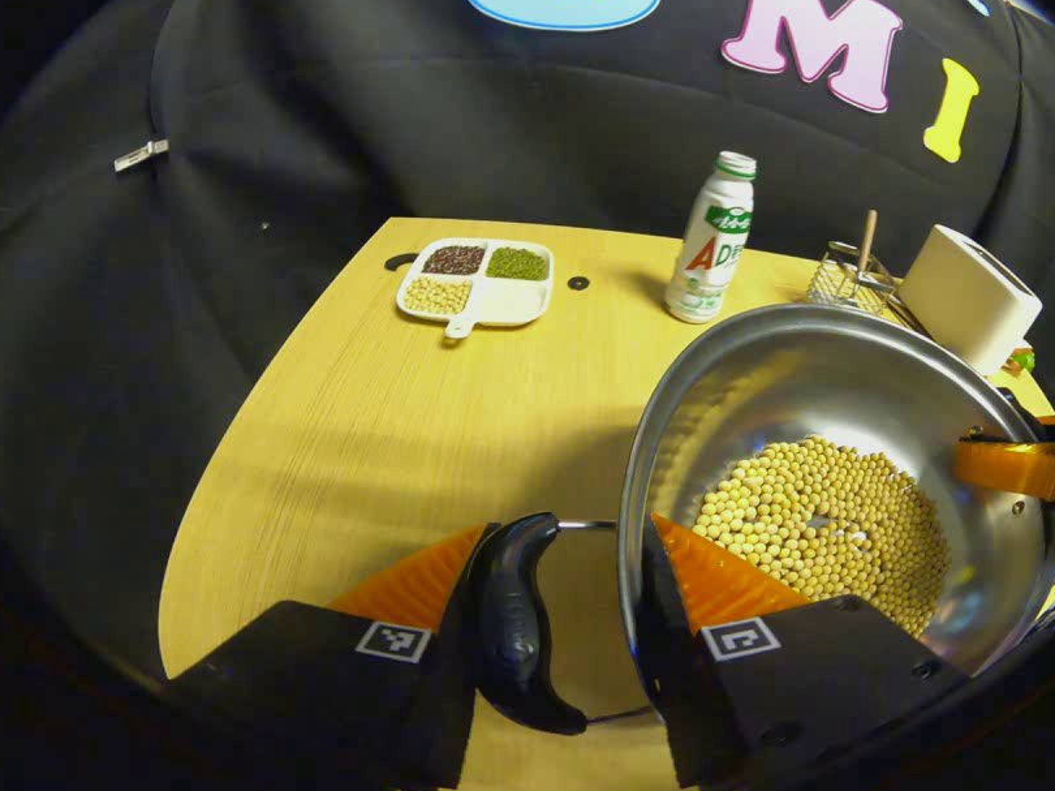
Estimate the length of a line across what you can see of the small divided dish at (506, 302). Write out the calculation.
Actual span ≈ 15.9 cm
Edge pixels: (399, 287), (551, 287)
Apparent span = 551 − 399 = 152 px
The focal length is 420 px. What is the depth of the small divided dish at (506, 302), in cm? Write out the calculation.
Distance = focal length × actual span ÷ apparent span = 420 × 15.9 ÷ 152 = 43.9 cm
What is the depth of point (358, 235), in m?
0.59
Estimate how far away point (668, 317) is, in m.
0.45
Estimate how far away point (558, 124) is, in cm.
53.4
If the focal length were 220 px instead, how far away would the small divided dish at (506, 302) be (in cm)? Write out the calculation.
Distance = focal length × actual span ÷ apparent span = 220 × 15.9 ÷ 152 = 23.0 cm
